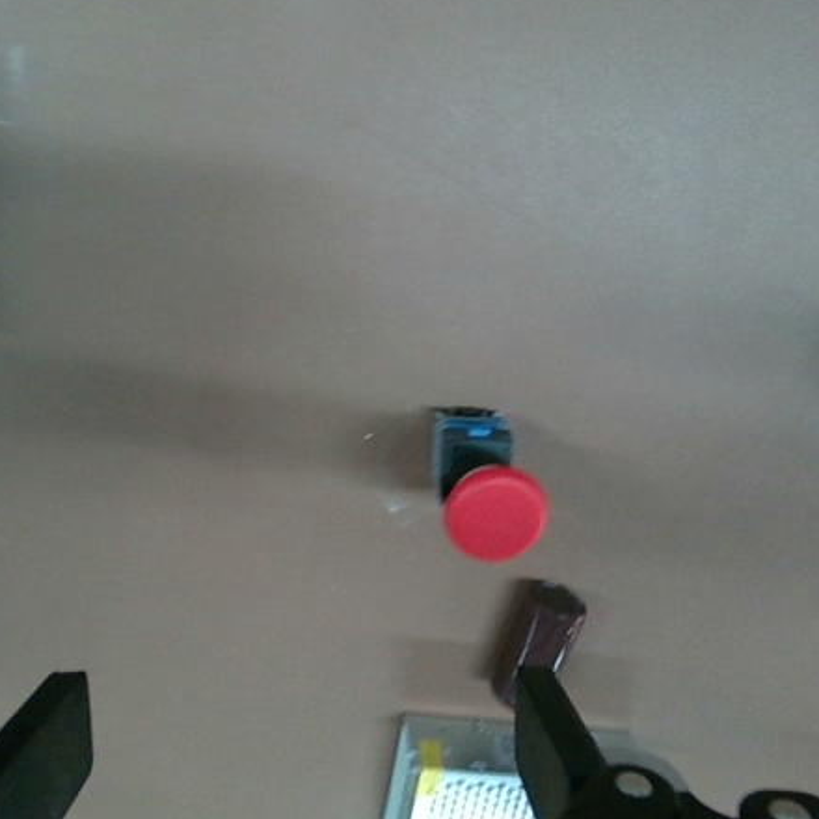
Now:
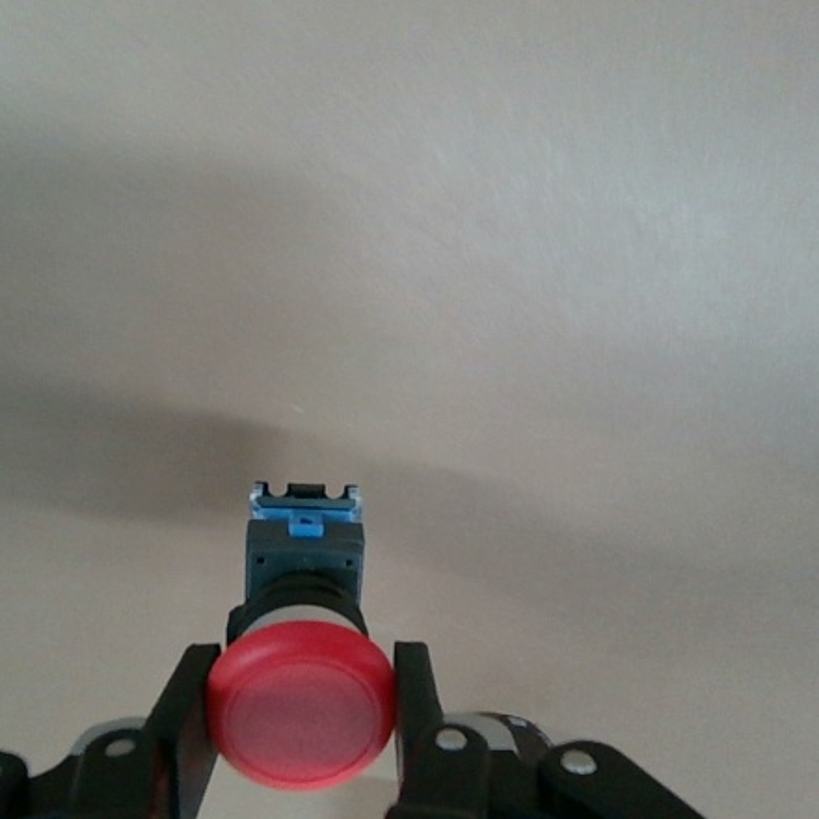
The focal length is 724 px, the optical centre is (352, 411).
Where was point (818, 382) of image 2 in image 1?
[786, 275]
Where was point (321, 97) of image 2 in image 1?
[354, 72]
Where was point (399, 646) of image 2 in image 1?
on the gripper
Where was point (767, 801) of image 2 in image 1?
[772, 644]
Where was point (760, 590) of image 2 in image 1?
[751, 459]
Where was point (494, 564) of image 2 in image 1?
[522, 450]
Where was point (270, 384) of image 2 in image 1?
[328, 310]
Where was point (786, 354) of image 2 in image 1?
[756, 253]
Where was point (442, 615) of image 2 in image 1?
hidden
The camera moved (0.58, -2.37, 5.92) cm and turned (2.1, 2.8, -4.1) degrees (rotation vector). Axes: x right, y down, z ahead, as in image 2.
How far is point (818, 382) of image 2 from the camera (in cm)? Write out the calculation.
In image 1: (786, 275)
Lens distortion: small
Without the rotation = (786, 275) rotated by (-2.1, -2.8, 4.1) degrees = (744, 335)
Disparity in x = 744 - 818 = -74 px
Pixels from centre = 744 - 352 = 392 px
Depth = (focal length * move right - pixels from centre * move ahead) / disparity = (724 * 0.58 - 392 * 5.92) / (-74) = (419.92 - 2320.64) / (-74) = -1900.72 / (-74) = 25.7 cm
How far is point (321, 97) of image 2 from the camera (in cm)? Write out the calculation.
In image 1: (354, 72)
Lens distortion: small
Without the rotation = (354, 72) rotated by (-2.1, -2.8, 4.1) degrees = (342, 103)
Disparity in x = 342 - 321 = 21 px
Pixels from centre = 342 - 352 = -10 px
Depth = (focal length * move right - pixels from centre * move ahead) / disparity = (724 * 0.58 - (-10) * 5.92) / 21 = (419.92 - (-59.2)) / 21 = 479.12 / 21 = 22.8 cm
